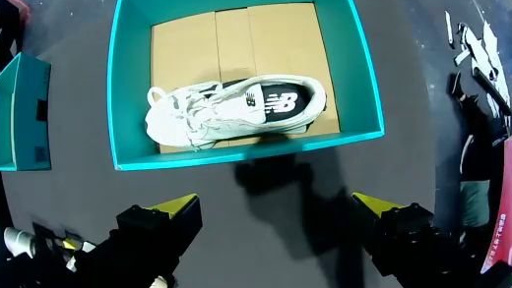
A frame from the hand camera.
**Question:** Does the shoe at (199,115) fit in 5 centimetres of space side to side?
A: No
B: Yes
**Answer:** A

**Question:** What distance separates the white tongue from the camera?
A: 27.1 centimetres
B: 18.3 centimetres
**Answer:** A

